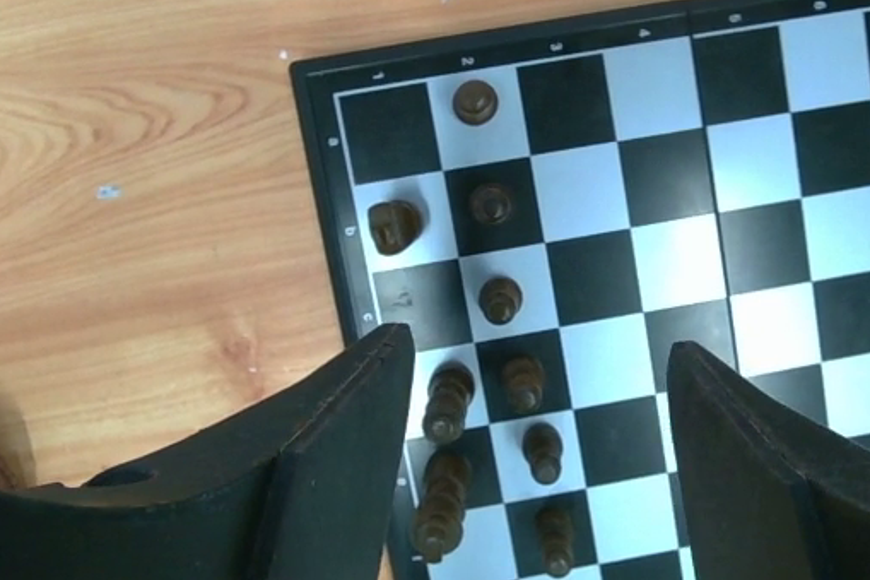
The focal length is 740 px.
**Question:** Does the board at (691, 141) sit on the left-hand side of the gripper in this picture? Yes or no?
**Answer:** no

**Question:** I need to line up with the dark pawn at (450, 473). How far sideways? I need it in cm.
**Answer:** 3.2 cm to the left

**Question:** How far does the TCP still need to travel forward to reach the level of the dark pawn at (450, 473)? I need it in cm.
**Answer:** 2.9 cm

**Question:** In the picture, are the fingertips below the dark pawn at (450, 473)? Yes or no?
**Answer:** no

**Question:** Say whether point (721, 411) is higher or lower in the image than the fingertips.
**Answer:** lower

